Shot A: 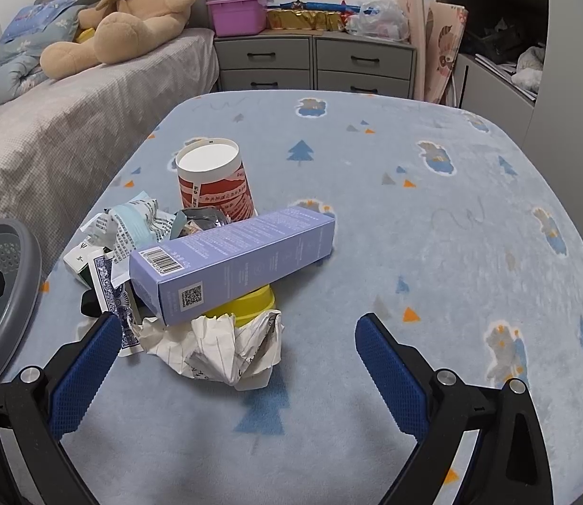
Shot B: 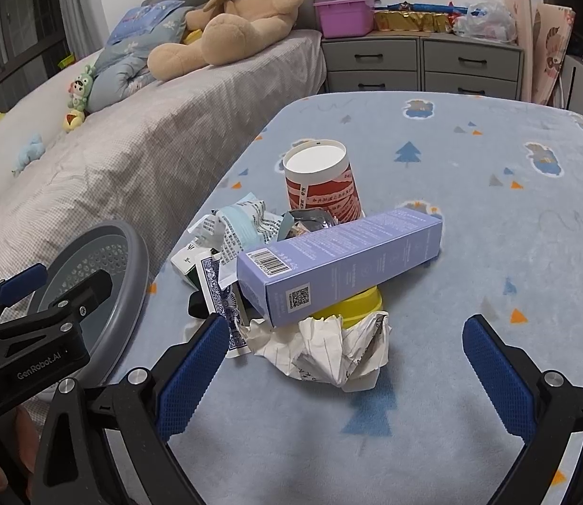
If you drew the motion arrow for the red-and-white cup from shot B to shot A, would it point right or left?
left
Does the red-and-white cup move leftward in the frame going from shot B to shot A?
yes
